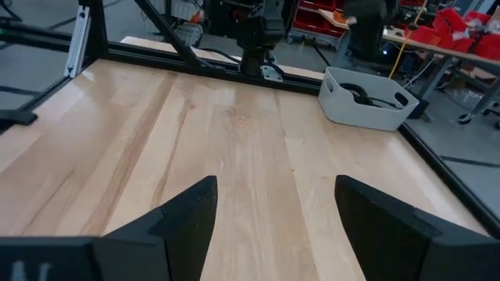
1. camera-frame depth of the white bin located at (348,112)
53.8 cm
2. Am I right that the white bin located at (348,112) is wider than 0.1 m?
Yes
